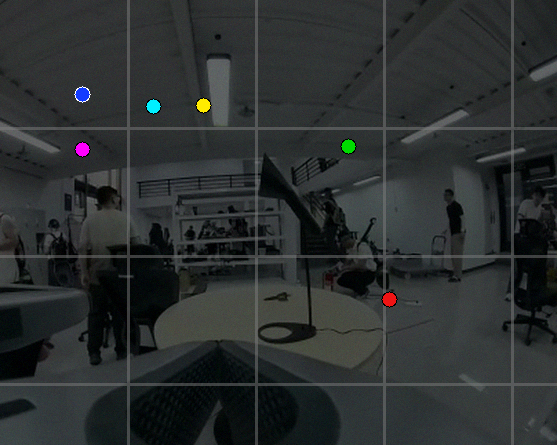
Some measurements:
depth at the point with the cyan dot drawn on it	2.36 m
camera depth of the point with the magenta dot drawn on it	2.74 m
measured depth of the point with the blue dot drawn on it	1.58 m
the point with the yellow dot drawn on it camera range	2.35 m
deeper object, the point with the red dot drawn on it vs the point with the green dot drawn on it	the point with the green dot drawn on it
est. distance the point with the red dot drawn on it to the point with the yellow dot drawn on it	3.95 m
